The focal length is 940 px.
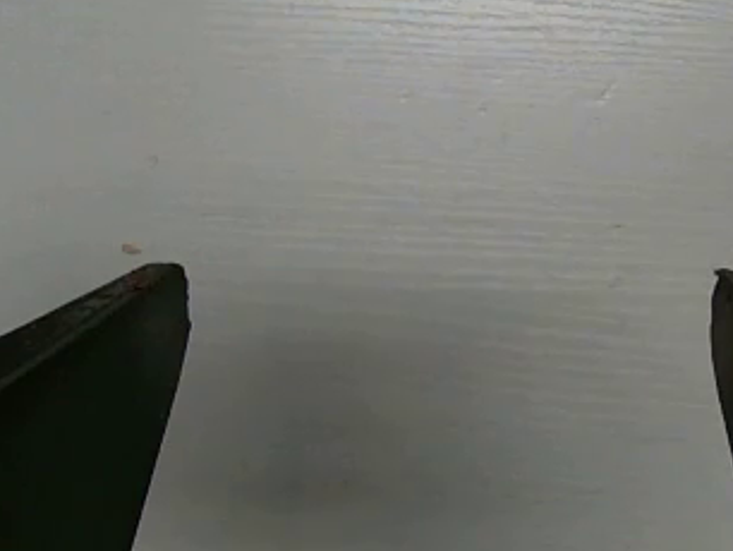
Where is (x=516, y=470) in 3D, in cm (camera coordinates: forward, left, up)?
(32.1, -5.1, -6.6)

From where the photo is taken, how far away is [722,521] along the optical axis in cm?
32.2

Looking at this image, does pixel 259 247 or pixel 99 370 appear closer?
pixel 99 370

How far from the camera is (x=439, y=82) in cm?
29.9

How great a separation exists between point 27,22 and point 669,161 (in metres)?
0.210

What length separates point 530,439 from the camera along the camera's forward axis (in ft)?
1.047

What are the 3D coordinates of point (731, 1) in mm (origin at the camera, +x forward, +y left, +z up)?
(290, -119, 89)

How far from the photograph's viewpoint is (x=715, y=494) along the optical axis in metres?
0.320

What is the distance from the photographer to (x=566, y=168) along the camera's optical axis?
0.302 metres

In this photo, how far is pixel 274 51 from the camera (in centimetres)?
29.9

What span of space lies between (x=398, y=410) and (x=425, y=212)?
0.067m

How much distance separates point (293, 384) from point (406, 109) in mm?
98

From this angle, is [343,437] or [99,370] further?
[343,437]

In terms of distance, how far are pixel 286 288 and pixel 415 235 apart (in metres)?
0.045

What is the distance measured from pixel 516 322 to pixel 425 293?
0.032 metres

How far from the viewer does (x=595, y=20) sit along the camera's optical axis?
293 mm

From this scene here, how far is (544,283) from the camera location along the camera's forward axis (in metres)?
0.309

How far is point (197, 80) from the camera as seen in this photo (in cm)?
30.2

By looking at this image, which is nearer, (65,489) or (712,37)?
(65,489)

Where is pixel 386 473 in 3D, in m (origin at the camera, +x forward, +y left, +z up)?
(0.323, -0.008, -0.065)

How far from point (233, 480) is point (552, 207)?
139mm
